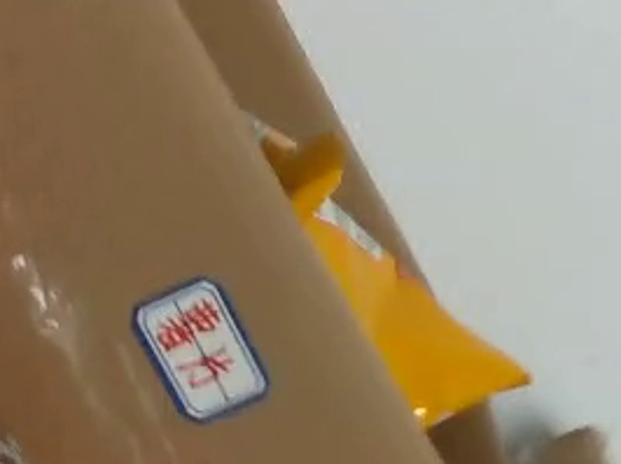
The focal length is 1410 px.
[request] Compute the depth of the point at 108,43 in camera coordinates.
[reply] It's 330 millimeters away.
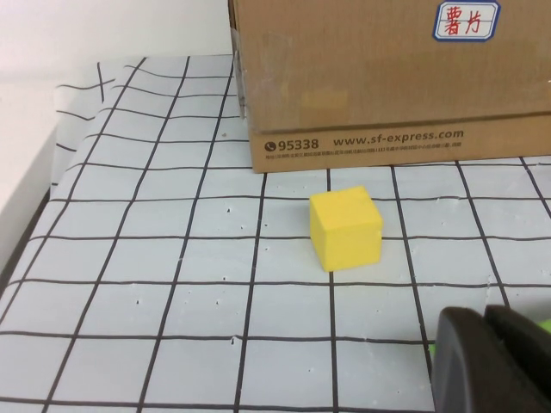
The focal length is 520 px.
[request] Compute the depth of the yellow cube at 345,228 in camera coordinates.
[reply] It's 299 millimeters away.
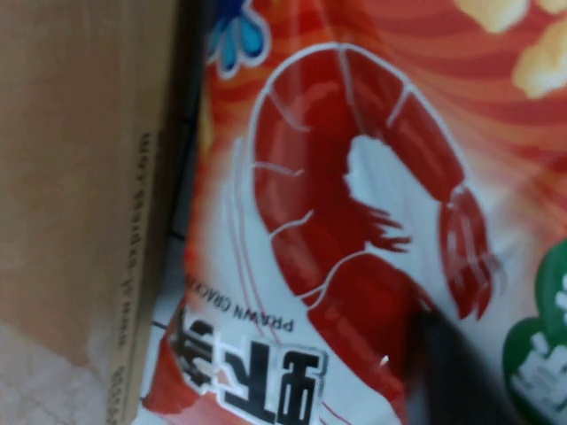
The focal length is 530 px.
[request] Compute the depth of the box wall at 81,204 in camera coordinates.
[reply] It's 157 millimeters away.
